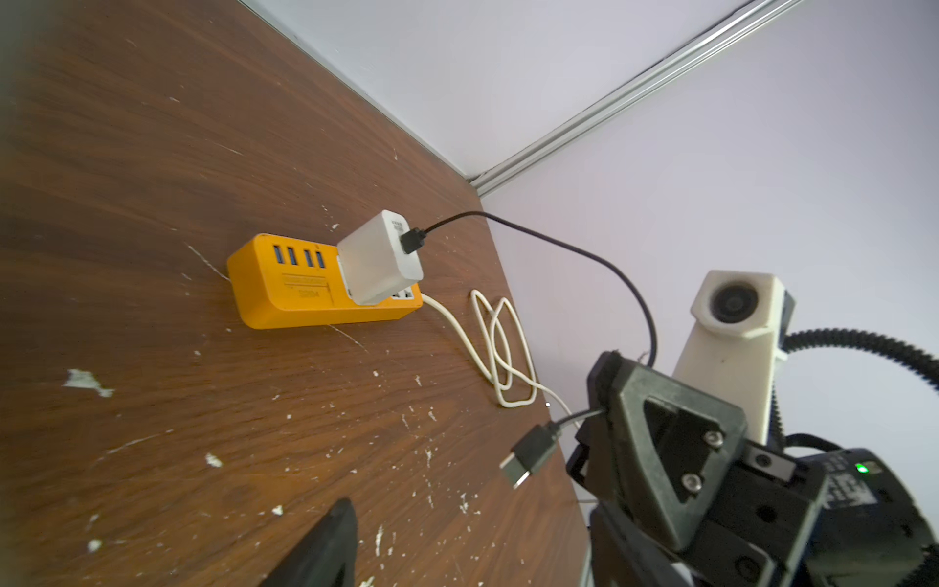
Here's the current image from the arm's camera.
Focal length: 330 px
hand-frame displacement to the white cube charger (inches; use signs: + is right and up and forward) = -2, 0, 6
